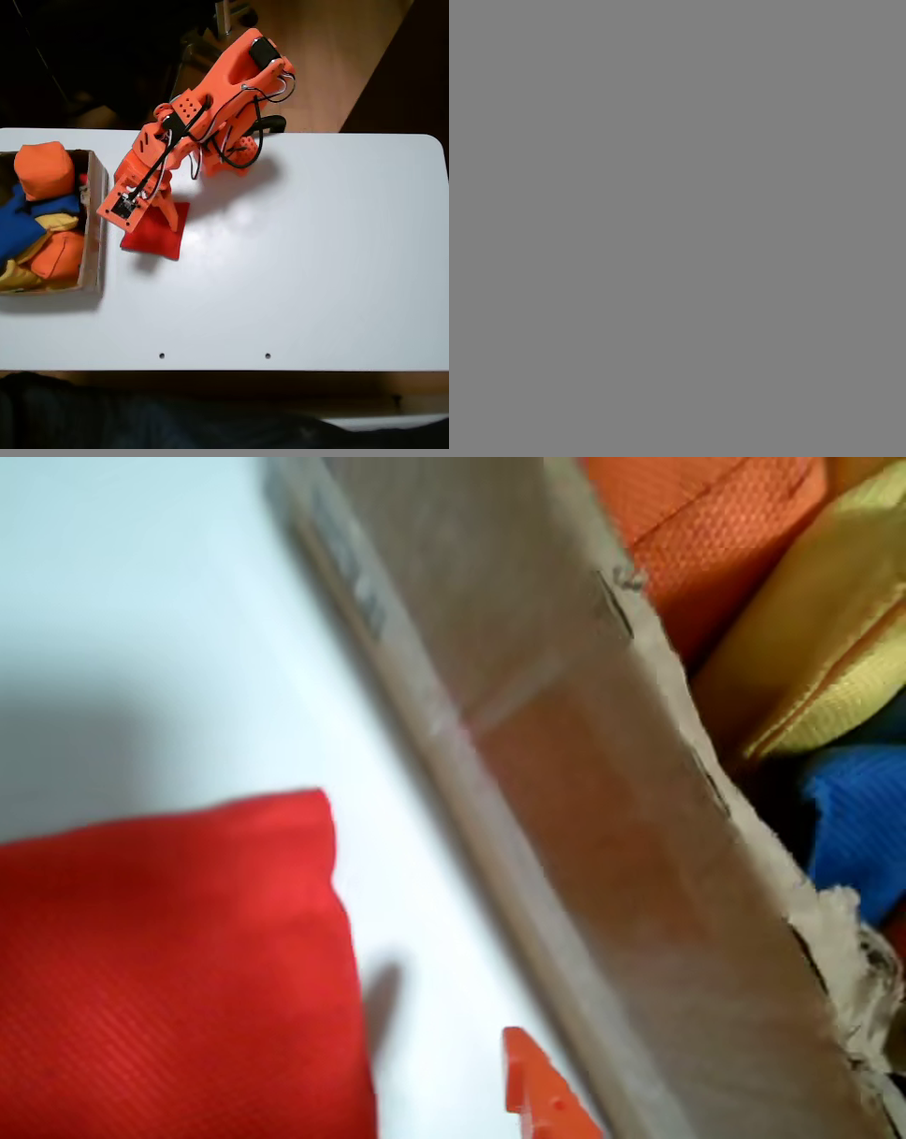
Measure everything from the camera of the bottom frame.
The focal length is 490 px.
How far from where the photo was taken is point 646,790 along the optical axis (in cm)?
6.5

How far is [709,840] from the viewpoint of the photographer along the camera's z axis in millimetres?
61

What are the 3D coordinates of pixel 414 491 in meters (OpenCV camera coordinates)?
(-0.005, -0.049, 0.077)

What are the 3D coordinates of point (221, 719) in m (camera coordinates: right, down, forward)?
(-0.049, -0.019, 0.107)

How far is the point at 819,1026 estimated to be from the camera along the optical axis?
6.1cm

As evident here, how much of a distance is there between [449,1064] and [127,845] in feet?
0.270

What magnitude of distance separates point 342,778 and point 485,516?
2.56 inches

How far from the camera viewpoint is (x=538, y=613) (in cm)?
6.7

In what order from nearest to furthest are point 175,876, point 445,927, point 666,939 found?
point 666,939
point 175,876
point 445,927

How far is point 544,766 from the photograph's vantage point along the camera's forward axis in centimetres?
7.8

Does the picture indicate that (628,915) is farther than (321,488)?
No

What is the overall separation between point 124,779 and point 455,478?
0.082m

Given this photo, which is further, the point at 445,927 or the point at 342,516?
the point at 445,927

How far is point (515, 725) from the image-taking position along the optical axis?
0.079 metres

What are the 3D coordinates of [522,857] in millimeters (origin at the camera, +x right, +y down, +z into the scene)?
(14, 10, 96)

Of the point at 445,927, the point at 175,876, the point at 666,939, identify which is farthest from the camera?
the point at 445,927

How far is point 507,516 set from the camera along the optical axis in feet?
0.213

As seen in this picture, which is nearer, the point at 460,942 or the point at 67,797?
the point at 67,797

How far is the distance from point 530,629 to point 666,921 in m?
0.046

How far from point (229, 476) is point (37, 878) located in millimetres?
98

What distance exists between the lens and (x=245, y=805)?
10.4 cm

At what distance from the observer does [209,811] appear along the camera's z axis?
101mm

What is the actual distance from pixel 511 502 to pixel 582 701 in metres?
0.027
